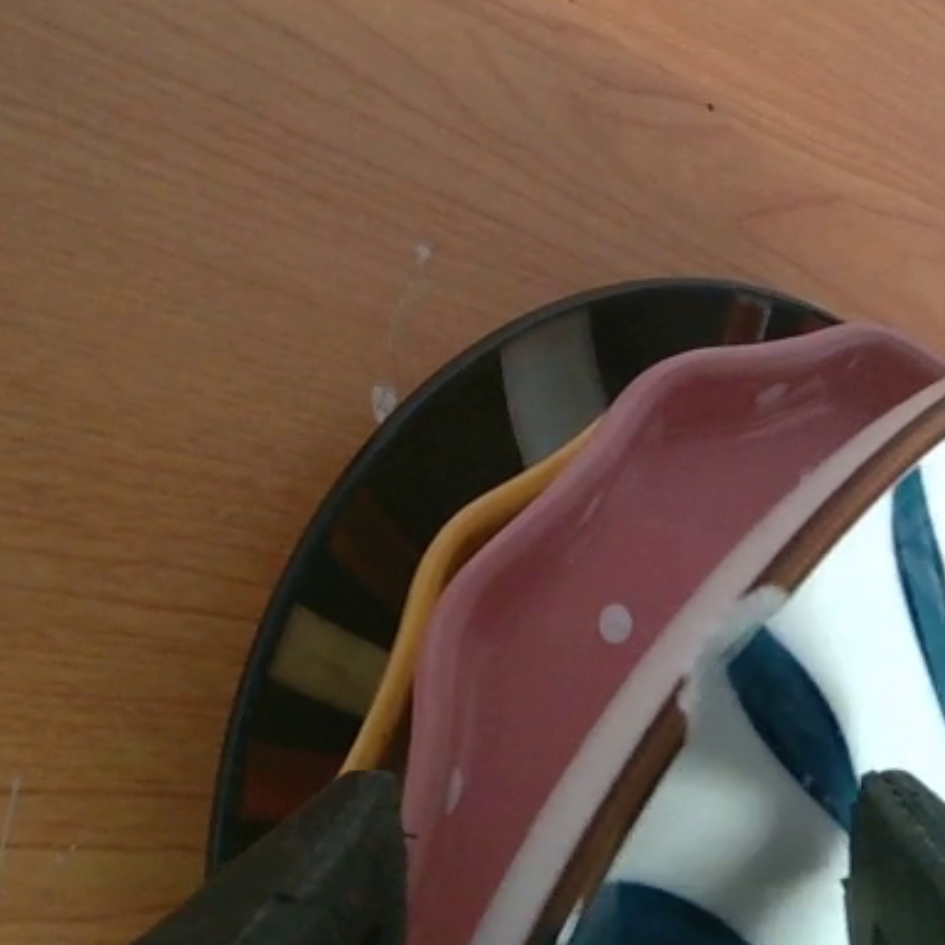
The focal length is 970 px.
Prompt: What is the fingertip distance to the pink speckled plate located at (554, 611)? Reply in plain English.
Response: The Euclidean distance from the gripper fingertips to the pink speckled plate located at (554, 611) is 0.057 m.

